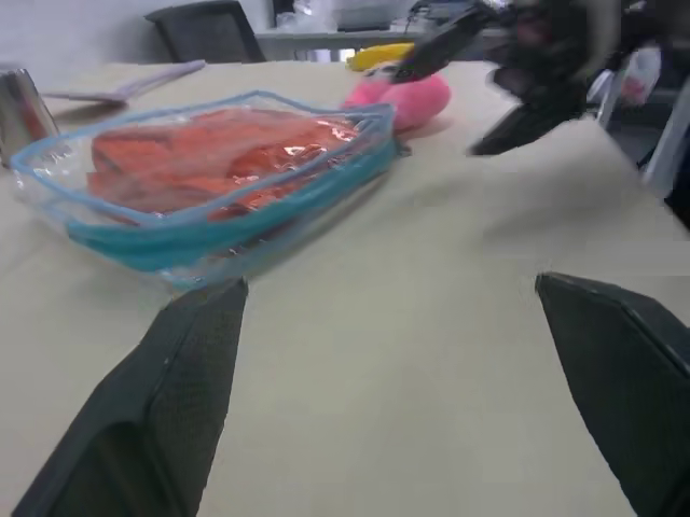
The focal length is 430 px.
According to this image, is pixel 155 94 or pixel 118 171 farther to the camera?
pixel 155 94

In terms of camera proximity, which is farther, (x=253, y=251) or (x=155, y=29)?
(x=155, y=29)

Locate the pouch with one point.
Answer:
[130, 238]

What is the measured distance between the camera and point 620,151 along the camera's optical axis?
380mm

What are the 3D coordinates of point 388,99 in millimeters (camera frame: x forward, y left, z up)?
(395, -41, 150)

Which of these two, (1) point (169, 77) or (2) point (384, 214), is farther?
(1) point (169, 77)

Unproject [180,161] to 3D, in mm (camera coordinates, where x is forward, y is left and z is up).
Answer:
(302, 117, 71)

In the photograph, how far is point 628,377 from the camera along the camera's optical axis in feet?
0.23

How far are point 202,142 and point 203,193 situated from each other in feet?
0.26

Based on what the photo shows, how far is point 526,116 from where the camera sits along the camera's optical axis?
0.26 meters

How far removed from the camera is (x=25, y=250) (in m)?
0.28

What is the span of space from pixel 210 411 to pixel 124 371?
0.060ft

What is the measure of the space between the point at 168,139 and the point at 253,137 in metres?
0.07

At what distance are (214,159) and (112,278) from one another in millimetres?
104

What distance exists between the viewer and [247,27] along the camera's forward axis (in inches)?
41.34

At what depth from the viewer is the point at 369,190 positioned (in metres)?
0.33

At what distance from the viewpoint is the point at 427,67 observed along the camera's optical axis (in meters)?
0.28

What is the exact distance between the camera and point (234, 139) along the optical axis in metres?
0.32
